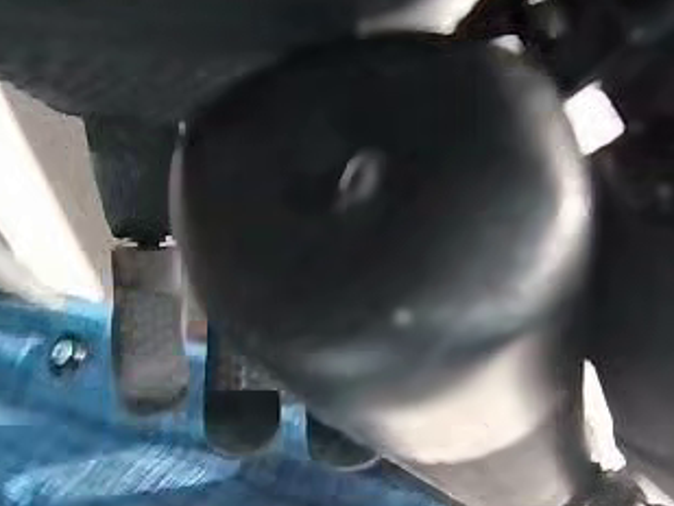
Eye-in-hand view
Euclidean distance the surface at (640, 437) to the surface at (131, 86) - 6.6 centimetres
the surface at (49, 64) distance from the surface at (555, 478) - 7.7 centimetres
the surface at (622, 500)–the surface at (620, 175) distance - 4.7 centimetres
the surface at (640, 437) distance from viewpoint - 7.4 centimetres
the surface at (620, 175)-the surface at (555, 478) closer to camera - the surface at (620, 175)
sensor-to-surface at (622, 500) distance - 8.7 centimetres
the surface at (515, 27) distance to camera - 7.4 centimetres
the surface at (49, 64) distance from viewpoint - 6.3 centimetres
